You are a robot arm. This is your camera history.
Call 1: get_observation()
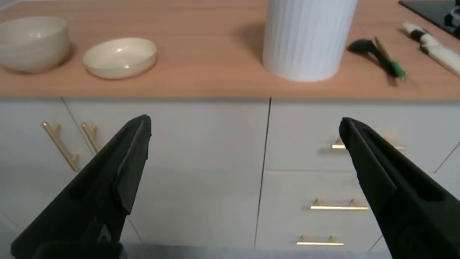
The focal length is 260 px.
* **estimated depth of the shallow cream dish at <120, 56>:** 0.502 m
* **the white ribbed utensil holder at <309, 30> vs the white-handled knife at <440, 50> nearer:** the white ribbed utensil holder
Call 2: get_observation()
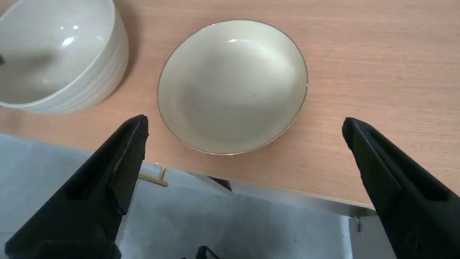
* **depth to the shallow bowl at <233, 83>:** 0.254 m
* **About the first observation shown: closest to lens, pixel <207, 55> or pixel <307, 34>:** pixel <307, 34>
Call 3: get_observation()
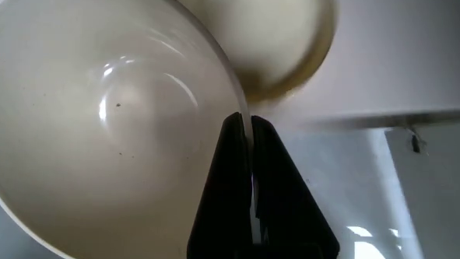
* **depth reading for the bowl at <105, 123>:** 0.188 m
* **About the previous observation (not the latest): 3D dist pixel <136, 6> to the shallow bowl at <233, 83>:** 0.189 m
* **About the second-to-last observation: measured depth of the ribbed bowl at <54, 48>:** 0.288 m
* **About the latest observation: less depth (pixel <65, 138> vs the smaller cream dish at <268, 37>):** pixel <65, 138>
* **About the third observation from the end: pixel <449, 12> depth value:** 0.665 m
